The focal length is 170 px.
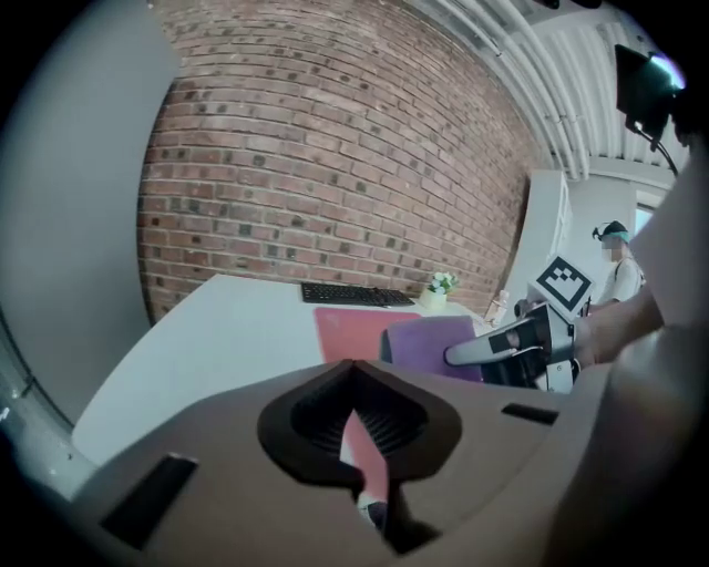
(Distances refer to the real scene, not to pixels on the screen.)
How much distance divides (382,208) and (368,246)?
162mm

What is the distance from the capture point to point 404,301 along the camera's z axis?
0.656 m

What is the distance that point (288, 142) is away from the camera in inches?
17.21

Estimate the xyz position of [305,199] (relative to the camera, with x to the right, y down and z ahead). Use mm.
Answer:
(-164, -283, 528)

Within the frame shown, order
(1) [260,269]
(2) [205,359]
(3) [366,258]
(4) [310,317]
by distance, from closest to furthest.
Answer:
(2) [205,359]
(4) [310,317]
(1) [260,269]
(3) [366,258]

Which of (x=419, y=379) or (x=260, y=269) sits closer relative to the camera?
(x=419, y=379)

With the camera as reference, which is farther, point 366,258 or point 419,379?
point 366,258

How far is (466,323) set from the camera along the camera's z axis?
0.194 meters

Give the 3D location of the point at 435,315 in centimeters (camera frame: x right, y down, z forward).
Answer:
(34.9, 14.0, 65.4)

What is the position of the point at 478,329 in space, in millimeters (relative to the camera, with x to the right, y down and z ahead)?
(531, 202, 599)

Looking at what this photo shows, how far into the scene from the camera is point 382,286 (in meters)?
0.756

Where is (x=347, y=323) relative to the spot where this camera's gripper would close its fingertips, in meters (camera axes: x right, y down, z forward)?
(-0.023, 0.059, 0.327)

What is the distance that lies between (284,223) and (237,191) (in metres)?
0.193

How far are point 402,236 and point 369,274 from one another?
0.725ft

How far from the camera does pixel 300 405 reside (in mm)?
59

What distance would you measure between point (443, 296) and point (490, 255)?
665 millimetres

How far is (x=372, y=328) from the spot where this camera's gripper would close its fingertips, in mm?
346

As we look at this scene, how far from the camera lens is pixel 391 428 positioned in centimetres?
6.8

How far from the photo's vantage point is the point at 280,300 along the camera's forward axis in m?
0.469

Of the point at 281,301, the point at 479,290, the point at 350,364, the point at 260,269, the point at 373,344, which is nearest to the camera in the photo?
the point at 350,364

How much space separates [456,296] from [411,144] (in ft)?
2.937

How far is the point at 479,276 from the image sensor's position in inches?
39.17

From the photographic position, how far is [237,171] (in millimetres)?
420

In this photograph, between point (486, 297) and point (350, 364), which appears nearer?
point (350, 364)

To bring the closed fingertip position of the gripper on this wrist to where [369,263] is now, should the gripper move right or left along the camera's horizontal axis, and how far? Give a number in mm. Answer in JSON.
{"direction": "right", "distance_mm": 61}

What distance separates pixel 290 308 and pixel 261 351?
0.179m

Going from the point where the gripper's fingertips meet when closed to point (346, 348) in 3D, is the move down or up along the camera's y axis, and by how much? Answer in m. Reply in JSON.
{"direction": "down", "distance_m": 0.089}
